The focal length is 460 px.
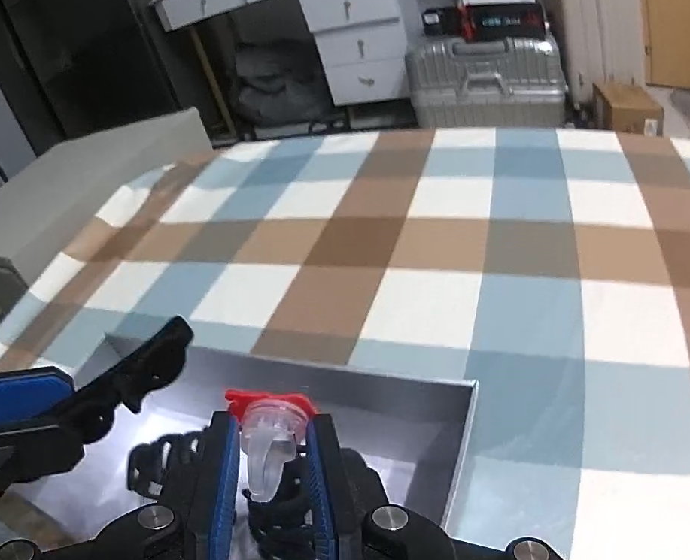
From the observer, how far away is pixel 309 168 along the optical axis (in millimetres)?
463

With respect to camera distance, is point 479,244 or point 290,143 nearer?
point 479,244

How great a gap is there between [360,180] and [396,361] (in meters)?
0.218

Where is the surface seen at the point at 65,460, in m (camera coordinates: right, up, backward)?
(-0.078, -0.051, -0.106)

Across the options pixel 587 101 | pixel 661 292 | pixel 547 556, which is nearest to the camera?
pixel 547 556

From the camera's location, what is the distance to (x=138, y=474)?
166 mm

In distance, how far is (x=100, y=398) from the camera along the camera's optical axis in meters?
0.115

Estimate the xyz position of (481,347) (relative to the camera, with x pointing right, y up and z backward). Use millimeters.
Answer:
(74, -35, -239)

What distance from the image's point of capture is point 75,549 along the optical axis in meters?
0.064

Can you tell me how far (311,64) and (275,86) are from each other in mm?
181

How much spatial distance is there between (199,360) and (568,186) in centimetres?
30.8

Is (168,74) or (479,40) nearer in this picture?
(479,40)

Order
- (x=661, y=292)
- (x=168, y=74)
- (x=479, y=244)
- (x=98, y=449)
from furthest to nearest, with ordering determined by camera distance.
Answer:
(x=168, y=74) → (x=479, y=244) → (x=661, y=292) → (x=98, y=449)

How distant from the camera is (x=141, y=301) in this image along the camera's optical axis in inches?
13.60

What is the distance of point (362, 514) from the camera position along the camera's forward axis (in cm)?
8.1

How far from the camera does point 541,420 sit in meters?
0.197

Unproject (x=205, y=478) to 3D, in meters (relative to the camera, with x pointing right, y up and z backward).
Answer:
(-0.028, -0.041, -0.086)

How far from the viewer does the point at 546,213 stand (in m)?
0.319

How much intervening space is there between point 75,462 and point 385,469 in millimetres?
131

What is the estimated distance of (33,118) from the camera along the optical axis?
86.53 inches

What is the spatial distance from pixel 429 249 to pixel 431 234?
0.018 m

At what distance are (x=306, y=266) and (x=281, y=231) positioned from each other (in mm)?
60

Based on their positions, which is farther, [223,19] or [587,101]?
[223,19]
